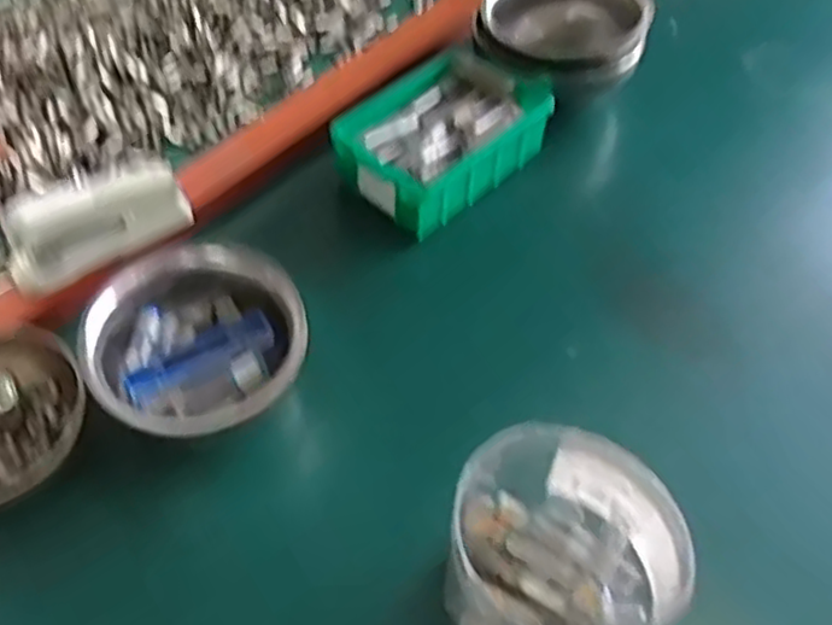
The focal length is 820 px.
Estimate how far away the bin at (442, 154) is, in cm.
61.5
